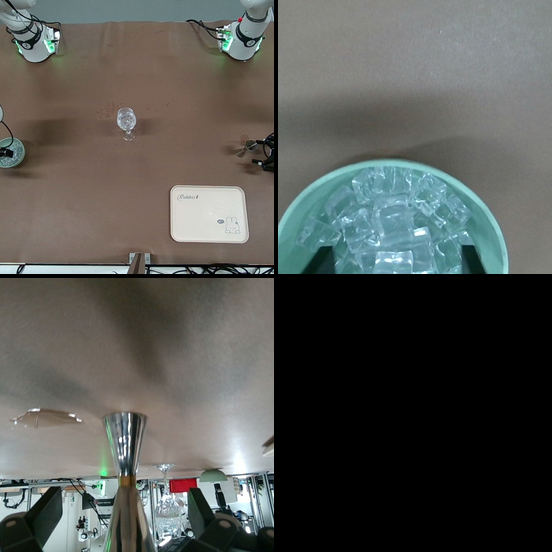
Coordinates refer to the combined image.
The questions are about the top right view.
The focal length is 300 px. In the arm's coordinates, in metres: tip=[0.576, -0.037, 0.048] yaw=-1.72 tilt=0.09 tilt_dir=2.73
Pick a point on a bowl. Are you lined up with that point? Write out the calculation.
Bowl: pixel (293, 233)
Spot straight below the gripper: (400, 234)
Error right in the image ~ -0.062 m
Error up in the image ~ 0.009 m
Image right, in the arm's axes = (cos(yaw), sin(yaw)) = (cos(-1.72), sin(-1.72)) = (-0.149, -0.989)
Image up, in the arm's axes = (-sin(yaw), cos(yaw)) = (0.989, -0.149)
Move = error right * image right + error up * image up = -0.062 * (-0.149, -0.989) + 0.009 * (0.989, -0.149) = (0.018, 0.060) m
Goal = tip + move = (0.576, -0.037) + (0.018, 0.060) = (0.594, 0.023) m
Length of the move = sqrt(0.018**2 + 0.060**2) = 0.063 m
Lined up (within 0.02 m)? 0.063 >= 0.02, so no
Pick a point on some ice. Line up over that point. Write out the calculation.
Ice: pixel (387, 243)
Spot straight below the gripper: (400, 234)
Error right in the image ~ -0.008 m
Error up in the image ~ -0.007 m
Image right, in the arm's axes = (cos(yaw), sin(yaw)) = (cos(-1.72), sin(-1.72)) = (-0.149, -0.989)
Image up, in the arm's axes = (-sin(yaw), cos(yaw)) = (0.989, -0.149)
Move = error right * image right + error up * image up = -0.008 * (-0.149, -0.989) + (-0.007) * (0.989, -0.149) = (-0.006, 0.009) m
Goal = tip + move = (0.576, -0.037) + (-0.006, 0.009) = (0.570, -0.028) m
Length of the move = sqrt((-0.006)**2 + 0.009**2) = 0.011 m
Already lined up (within 0.02 m)? 0.011 < 0.02, so yes
